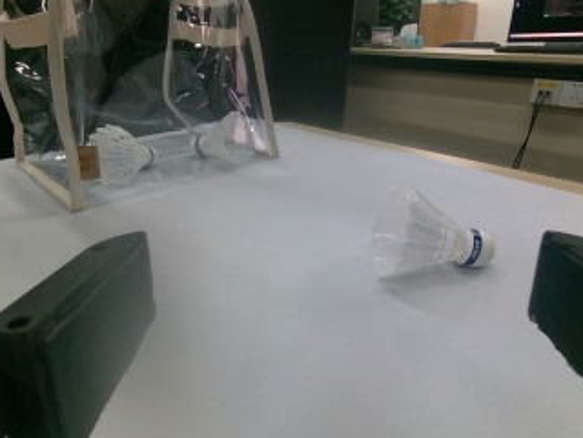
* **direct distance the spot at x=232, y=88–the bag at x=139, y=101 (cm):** 10.4
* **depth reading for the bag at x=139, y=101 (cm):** 41.8
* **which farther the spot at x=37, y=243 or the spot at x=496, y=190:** spot at x=496, y=190
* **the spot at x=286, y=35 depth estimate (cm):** 105.5
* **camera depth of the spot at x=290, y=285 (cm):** 25.7
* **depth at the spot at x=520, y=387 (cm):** 17.6
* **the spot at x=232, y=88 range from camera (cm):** 46.2
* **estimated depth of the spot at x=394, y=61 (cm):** 147.5
